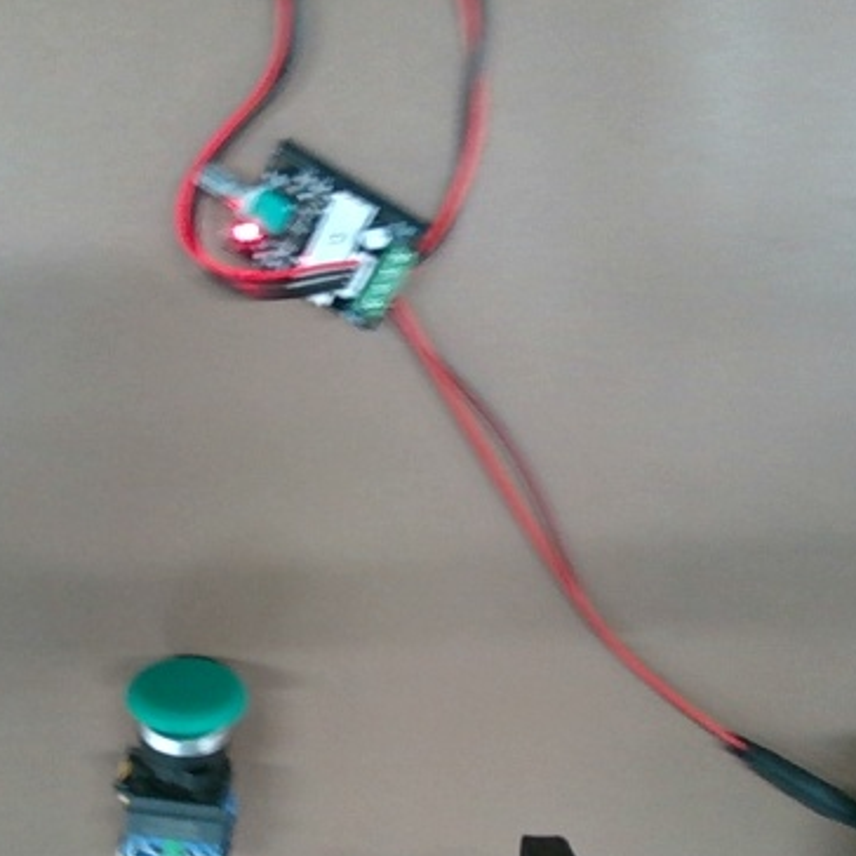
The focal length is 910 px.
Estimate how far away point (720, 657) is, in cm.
30.3
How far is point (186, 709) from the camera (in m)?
0.286
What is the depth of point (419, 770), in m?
0.322
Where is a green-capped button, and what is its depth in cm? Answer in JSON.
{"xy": [189, 694], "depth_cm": 29.2}
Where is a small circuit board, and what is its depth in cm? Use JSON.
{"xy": [344, 222], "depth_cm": 25.6}
